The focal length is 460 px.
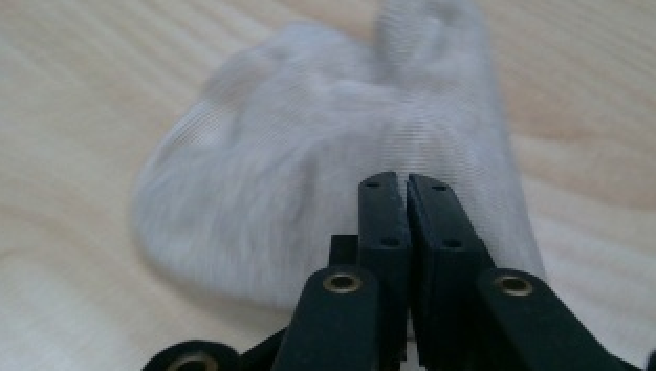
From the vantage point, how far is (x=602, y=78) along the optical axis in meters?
0.145

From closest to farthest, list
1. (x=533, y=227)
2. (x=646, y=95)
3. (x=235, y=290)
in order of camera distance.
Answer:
(x=235, y=290), (x=533, y=227), (x=646, y=95)

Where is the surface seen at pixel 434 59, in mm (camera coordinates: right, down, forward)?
(31, -36, 129)

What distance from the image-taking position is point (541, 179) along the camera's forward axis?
0.412 ft

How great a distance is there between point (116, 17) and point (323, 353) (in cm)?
13.9

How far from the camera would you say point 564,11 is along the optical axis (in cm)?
16.0

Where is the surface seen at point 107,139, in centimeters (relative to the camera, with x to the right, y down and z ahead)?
(-6.0, -1.3, 13.0)

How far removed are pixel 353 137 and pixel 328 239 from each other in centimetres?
2.5

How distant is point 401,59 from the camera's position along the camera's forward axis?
0.129m

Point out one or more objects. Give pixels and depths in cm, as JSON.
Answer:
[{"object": "fabric", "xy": [340, 156], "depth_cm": 10.4}]

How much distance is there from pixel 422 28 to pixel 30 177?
0.386 ft

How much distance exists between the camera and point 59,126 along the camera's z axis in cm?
13.2

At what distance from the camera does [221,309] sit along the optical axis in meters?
0.099

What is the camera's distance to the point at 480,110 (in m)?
0.115

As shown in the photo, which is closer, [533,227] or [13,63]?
[533,227]

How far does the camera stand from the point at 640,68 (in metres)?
0.147

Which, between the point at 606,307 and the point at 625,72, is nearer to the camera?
the point at 606,307

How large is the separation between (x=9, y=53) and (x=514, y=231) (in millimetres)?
153
